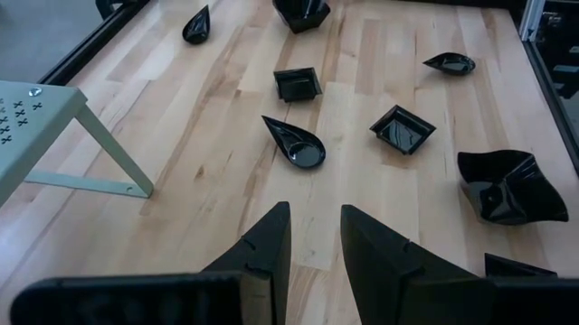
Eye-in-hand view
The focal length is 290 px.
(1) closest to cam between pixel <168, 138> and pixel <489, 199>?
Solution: Pixel <489, 199>
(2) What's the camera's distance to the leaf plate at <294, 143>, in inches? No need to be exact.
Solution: Roughly 14 inches
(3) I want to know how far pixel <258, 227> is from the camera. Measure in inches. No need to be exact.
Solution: Roughly 3 inches
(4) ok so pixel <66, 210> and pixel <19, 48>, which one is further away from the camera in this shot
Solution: Pixel <19, 48>
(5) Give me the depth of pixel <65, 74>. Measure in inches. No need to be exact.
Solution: Roughly 18 inches
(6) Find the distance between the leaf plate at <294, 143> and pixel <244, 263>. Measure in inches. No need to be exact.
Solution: Roughly 12 inches
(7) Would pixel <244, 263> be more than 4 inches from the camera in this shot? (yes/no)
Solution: No
